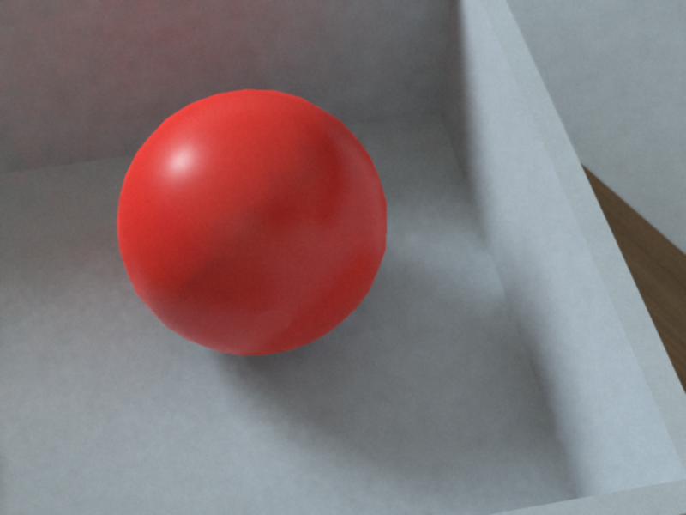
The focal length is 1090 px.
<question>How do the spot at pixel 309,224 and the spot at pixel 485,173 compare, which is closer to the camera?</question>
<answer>The spot at pixel 309,224.</answer>
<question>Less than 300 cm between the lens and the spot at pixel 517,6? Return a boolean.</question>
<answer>True</answer>
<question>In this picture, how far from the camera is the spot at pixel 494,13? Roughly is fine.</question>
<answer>31 cm.</answer>
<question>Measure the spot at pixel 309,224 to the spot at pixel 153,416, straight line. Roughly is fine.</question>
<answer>8 cm.</answer>
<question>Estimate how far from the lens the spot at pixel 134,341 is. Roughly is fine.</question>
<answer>33 cm.</answer>
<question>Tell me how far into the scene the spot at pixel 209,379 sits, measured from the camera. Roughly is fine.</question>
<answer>32 cm.</answer>
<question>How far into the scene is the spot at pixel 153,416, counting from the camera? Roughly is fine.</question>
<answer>31 cm.</answer>
